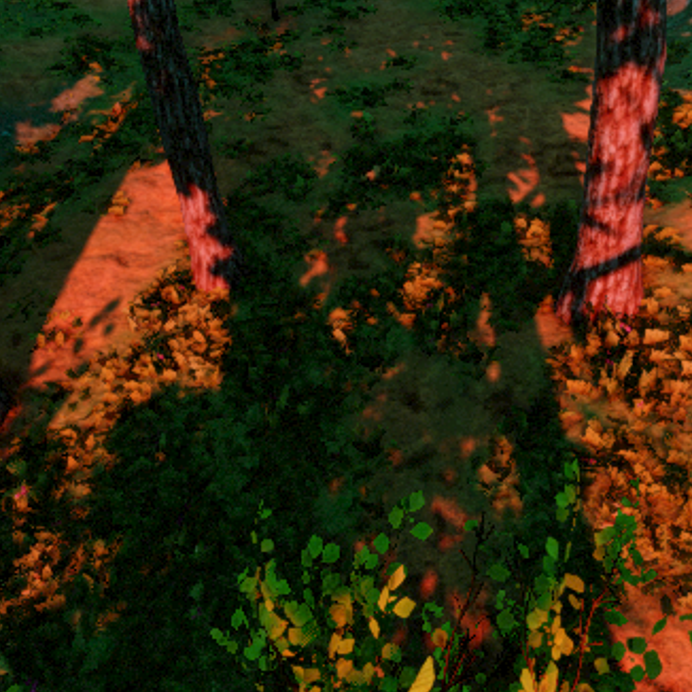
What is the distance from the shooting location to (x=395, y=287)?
34.3ft

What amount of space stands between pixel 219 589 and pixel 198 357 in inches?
134

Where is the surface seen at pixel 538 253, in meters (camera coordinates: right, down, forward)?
(3.12, -1.52, 10.66)

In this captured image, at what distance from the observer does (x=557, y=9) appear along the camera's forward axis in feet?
53.2

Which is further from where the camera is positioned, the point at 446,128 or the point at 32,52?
the point at 32,52

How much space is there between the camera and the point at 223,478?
8552mm

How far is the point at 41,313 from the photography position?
35.3ft

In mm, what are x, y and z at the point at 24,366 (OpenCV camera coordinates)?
(-4550, 229, 10143)

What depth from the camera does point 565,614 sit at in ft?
22.6

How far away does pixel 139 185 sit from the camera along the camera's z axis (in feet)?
42.6

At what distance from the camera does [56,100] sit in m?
15.0

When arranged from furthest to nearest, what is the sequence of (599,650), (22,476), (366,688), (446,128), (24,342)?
(446,128) > (24,342) > (22,476) > (599,650) > (366,688)

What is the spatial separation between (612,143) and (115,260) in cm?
810

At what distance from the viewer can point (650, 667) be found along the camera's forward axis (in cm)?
339

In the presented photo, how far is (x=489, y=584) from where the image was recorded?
7.25 meters

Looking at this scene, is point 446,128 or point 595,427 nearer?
point 595,427

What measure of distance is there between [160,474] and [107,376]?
6.37ft

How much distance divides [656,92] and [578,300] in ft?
9.66

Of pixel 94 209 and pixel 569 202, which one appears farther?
pixel 94 209

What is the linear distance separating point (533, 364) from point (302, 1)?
578 inches

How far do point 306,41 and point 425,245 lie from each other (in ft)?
28.7

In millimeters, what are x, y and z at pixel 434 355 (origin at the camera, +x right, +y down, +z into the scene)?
(1261, 96, 9473)

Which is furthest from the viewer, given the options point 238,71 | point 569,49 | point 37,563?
point 238,71
